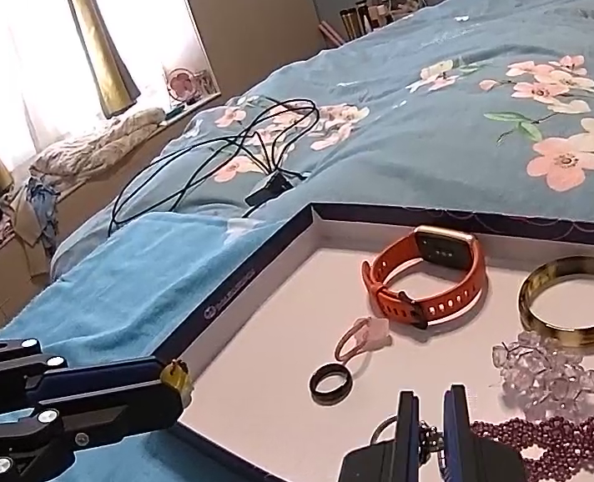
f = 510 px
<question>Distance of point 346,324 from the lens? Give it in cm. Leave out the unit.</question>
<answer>29.0</answer>
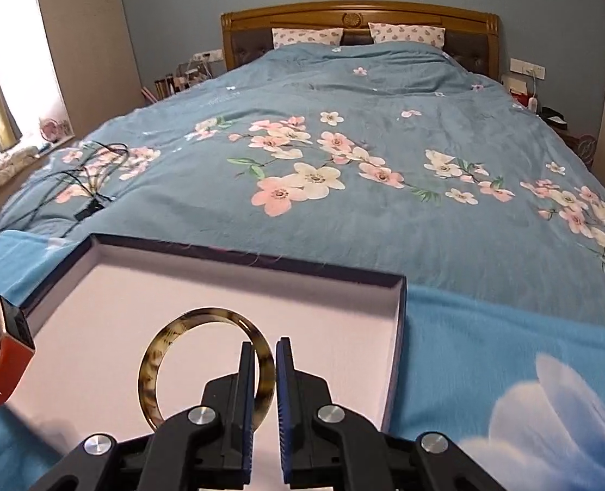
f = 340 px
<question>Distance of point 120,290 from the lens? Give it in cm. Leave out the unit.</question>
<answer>26.5</answer>
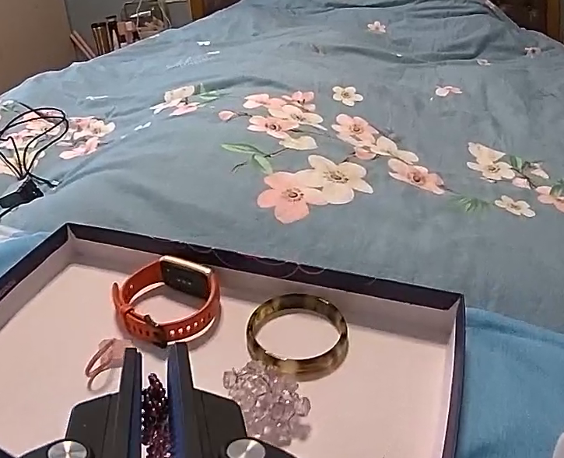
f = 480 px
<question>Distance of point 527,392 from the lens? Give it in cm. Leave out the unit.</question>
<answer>24.5</answer>
